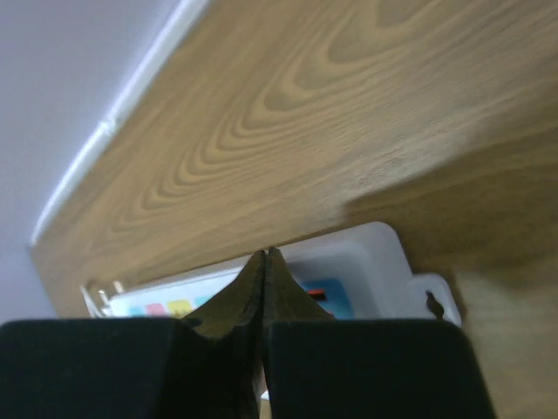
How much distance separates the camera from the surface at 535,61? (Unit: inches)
The surface at 535,61 sits 4.3 in from the camera.

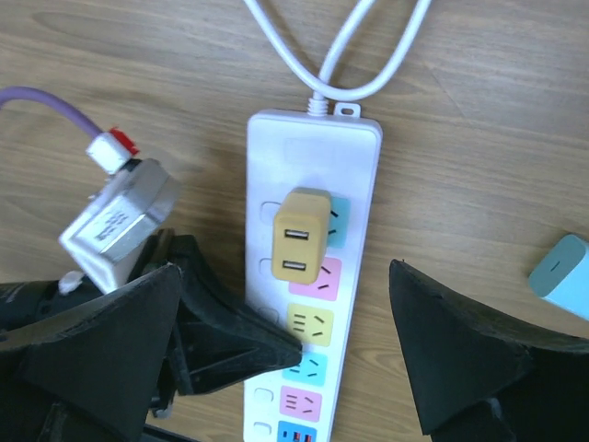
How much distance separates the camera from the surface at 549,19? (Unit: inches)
The surface at 549,19 sits 7.4 in from the camera.

